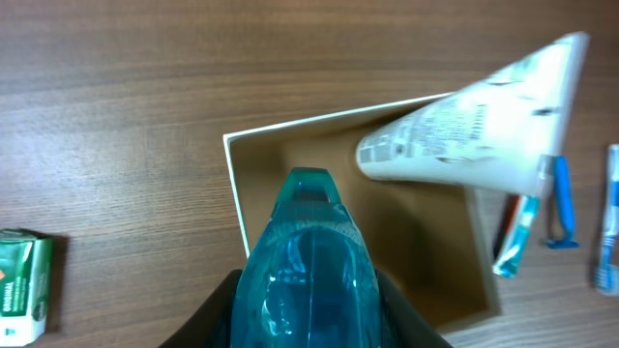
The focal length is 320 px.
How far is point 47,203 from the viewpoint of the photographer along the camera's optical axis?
284 millimetres

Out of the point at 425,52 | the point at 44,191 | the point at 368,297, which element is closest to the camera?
the point at 368,297

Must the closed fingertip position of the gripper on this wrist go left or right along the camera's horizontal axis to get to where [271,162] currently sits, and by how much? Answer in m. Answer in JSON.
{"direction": "left", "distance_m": 0.038}

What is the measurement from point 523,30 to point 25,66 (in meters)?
0.548

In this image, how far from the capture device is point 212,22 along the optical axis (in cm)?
32.0

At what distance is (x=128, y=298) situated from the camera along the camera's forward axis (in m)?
0.292

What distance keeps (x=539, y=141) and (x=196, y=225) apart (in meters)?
0.279

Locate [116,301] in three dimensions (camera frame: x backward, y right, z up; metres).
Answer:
(-0.290, -0.180, -0.118)

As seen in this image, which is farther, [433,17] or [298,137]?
[433,17]

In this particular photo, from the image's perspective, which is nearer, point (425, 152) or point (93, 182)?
point (425, 152)

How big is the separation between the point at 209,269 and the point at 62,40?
0.259 metres

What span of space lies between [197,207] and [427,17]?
0.335 meters

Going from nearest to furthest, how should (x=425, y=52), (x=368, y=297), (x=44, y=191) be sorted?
(x=368, y=297)
(x=44, y=191)
(x=425, y=52)

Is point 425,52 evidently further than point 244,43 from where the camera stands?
Yes

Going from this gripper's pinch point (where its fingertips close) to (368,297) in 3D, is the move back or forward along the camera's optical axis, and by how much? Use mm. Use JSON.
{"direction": "back", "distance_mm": 25}

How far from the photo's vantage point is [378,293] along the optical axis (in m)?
0.076

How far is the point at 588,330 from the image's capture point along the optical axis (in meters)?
0.389

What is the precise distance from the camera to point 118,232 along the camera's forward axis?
29.4 cm

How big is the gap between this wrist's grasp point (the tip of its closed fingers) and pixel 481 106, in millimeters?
140

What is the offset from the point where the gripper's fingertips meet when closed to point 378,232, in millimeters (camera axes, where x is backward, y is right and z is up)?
(-245, 76, -29)

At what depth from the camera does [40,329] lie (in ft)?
0.881

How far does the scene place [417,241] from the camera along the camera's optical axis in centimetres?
34.8

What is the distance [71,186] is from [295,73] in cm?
24.2

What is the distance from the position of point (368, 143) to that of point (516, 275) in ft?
0.842

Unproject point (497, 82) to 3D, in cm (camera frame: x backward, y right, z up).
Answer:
(-16.7, 10.1, 4.9)

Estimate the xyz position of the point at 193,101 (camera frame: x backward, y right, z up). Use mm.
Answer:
(-313, -116, 73)

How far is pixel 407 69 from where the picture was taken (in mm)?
358
